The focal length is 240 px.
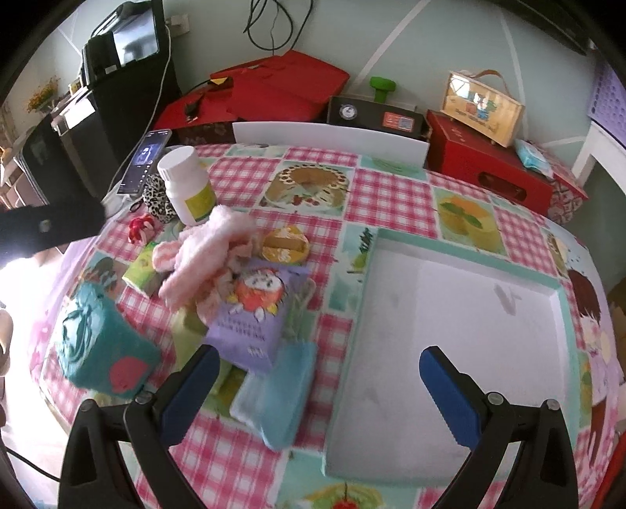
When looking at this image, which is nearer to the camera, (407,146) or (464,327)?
(464,327)

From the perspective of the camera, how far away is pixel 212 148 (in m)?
0.402

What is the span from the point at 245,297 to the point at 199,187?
0.531 feet

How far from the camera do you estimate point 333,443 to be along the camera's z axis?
0.509 ft

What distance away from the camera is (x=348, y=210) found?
0.297 metres

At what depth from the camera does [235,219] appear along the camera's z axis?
0.696 ft

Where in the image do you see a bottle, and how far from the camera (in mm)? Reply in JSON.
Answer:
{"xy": [188, 184], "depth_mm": 232}

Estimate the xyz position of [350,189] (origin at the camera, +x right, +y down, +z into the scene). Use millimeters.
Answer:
(47, -123, 323)

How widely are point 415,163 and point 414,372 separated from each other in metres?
0.379

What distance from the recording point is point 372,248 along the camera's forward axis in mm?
227

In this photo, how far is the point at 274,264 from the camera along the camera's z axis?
0.686 ft

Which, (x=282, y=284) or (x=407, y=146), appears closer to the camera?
(x=282, y=284)

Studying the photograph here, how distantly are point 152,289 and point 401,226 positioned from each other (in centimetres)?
30.7

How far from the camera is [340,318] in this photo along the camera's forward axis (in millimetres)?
218

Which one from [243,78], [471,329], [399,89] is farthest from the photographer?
[399,89]

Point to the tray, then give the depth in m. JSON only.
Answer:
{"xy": [485, 313], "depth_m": 0.213}

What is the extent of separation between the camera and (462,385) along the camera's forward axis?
0.069 m

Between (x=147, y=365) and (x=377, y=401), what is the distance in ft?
0.691

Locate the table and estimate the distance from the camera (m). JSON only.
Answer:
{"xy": [391, 196], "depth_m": 0.315}

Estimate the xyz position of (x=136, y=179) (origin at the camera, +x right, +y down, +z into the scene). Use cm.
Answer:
(-34.7, -18.6, 33.7)
